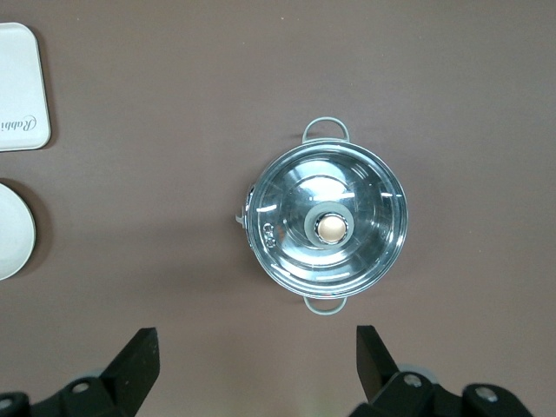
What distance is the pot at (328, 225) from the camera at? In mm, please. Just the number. 454
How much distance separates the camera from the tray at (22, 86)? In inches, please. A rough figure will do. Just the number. 24
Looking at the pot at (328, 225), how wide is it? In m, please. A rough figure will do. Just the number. 0.24
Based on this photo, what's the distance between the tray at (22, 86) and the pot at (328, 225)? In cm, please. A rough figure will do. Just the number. 61
